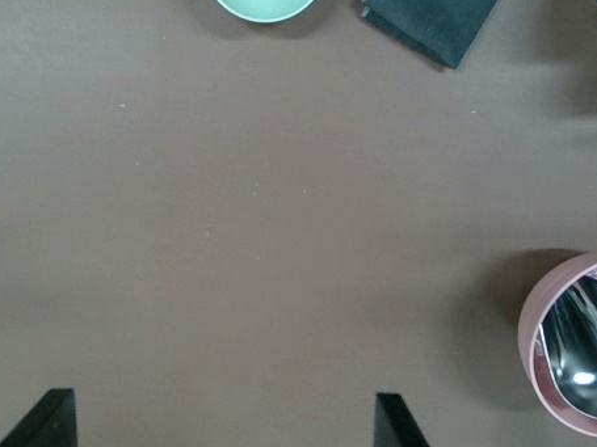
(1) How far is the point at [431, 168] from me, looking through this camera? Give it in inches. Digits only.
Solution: 21.7
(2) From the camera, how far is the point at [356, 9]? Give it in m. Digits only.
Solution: 0.516
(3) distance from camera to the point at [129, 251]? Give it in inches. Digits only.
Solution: 21.8
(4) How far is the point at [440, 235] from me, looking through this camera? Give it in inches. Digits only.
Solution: 22.3
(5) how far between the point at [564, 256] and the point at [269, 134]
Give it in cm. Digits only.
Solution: 35.1
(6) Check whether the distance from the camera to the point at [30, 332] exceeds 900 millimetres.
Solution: no
